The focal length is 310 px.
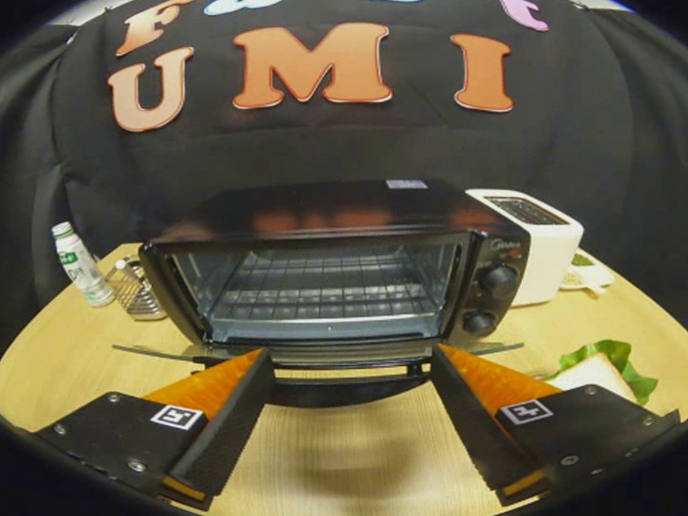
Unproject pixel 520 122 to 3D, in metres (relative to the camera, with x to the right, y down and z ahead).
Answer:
(0.455, -0.398, 0.619)

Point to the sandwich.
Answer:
(599, 374)

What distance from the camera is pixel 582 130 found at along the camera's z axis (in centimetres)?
60.4

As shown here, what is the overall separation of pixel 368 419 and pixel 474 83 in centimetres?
79.2

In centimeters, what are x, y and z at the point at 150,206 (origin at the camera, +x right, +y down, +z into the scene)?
(-51.2, -15.1, 68.3)

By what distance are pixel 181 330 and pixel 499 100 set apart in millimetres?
840

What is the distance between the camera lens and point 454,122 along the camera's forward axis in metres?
0.63

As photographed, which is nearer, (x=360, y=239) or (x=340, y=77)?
(x=360, y=239)

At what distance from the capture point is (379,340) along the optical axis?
0.33m

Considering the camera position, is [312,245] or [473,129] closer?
[312,245]

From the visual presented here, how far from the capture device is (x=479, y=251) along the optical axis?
23.5 cm

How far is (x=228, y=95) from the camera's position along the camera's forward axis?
560 mm

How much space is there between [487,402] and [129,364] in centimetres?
42.1

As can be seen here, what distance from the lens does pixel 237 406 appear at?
0.10 metres

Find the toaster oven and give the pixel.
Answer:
(343, 275)

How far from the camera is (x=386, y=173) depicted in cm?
68.7

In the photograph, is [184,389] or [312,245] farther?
[312,245]

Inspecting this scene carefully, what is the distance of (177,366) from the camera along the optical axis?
0.32 meters

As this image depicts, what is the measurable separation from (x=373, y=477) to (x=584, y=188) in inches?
38.31

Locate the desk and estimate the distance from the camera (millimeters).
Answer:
(324, 462), 217 millimeters
